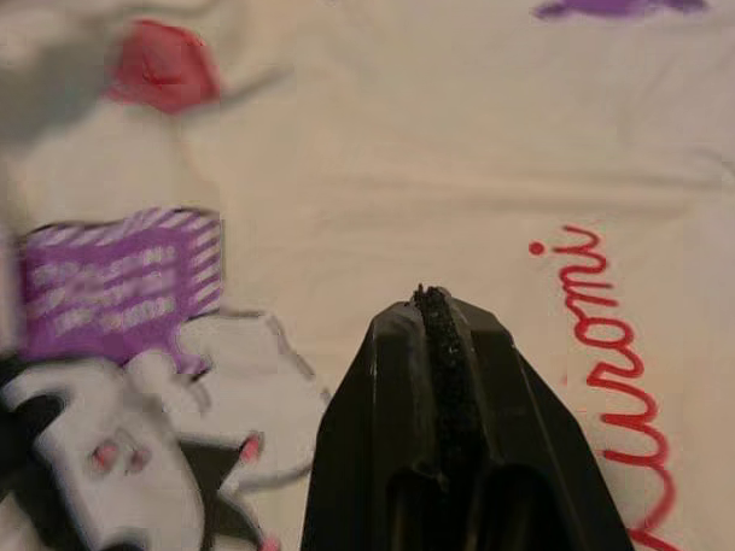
distance to pixel (x=711, y=94) minus distance to pixel (x=684, y=433): 3 inches
distance to pixel (x=127, y=194) minus distance to pixel (x=31, y=523): 3 inches
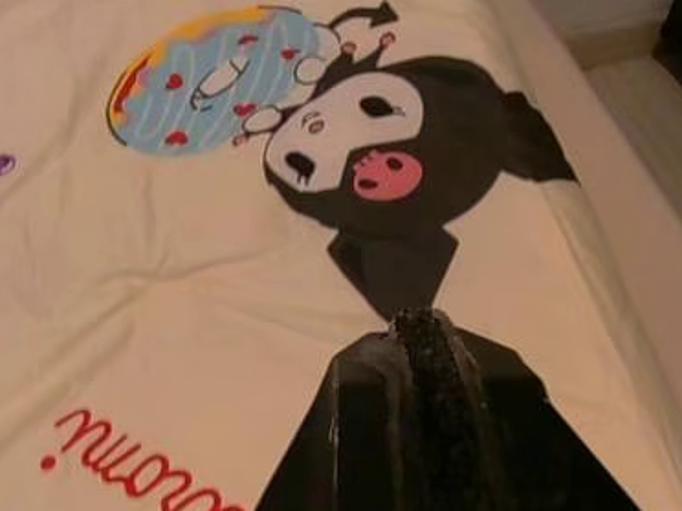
distance to pixel (x=99, y=37) minus distance to pixel (x=664, y=394): 7 inches
distance to pixel (x=197, y=255) minus distance to pixel (x=301, y=445): 13 inches
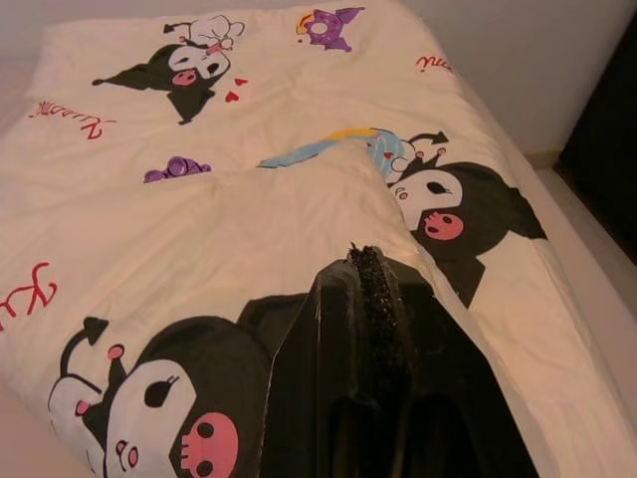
distance to pixel (x=561, y=423) minus distance to pixel (x=388, y=325): 9 inches
